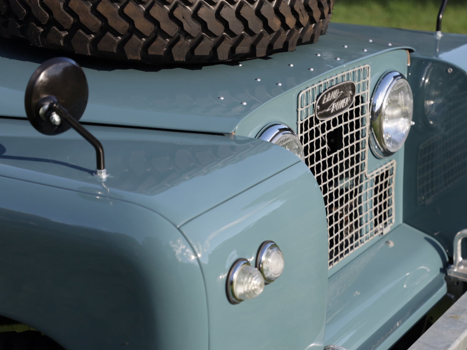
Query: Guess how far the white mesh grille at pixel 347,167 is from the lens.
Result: Approximately 217 centimetres
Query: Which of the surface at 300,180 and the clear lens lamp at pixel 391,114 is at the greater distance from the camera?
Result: The clear lens lamp at pixel 391,114
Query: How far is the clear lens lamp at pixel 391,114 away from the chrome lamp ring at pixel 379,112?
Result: Approximately 5 centimetres
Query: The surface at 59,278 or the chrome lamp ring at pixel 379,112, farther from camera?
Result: The chrome lamp ring at pixel 379,112
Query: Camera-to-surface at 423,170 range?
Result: Approximately 233 centimetres
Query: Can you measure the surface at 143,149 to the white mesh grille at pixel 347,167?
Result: Approximately 63 centimetres
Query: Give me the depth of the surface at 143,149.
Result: Approximately 167 centimetres
